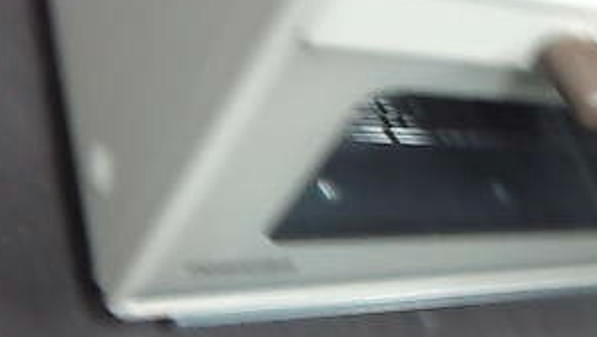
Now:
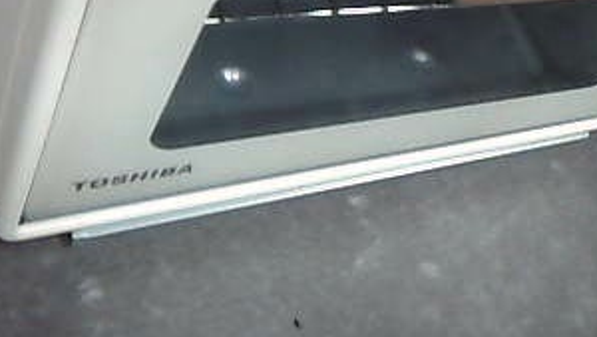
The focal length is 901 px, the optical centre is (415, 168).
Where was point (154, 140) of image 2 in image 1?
[266, 233]
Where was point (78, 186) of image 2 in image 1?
[194, 271]
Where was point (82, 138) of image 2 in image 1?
[210, 223]
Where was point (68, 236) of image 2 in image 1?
[168, 322]
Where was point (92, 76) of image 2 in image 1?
[236, 165]
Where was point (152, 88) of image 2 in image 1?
[282, 183]
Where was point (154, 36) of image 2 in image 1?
[298, 134]
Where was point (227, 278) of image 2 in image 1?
out of view
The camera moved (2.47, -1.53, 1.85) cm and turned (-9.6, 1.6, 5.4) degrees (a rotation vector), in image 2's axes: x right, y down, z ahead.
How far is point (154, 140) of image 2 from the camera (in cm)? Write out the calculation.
Match in image 1: (266, 233)
Lens distortion: small
Corrected for the turn = (266, 233) rotated by (9.6, -1.6, -5.4) degrees = (240, 97)
Shift in x = 240 − 154 = 86 px
Pixels from centre = 240 − 415 = -175 px
Depth = (focal length × move right − pixels from centre × move ahead) / shift = (901 × 2.47 − (-175) × 1.85) / 86 = (2225.47 − (-323.75)) / 86 = 2549.22 / 86 = 29.6 cm
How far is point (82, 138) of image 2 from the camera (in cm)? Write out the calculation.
Match in image 1: (210, 223)
Lens distortion: small
Corrected for the turn = (210, 223) rotated by (9.6, -1.6, -5.4) degrees = (182, 92)
Shift in x = 182 − 82 = 100 px
Pixels from centre = 182 − 415 = -233 px
Depth = (focal length × move right − pixels from centre × move ahead) / shift = (901 × 2.47 − (-233) × 1.85) / 100 = (2225.47 − (-431.05)) / 100 = 2656.52 / 100 = 26.6 cm
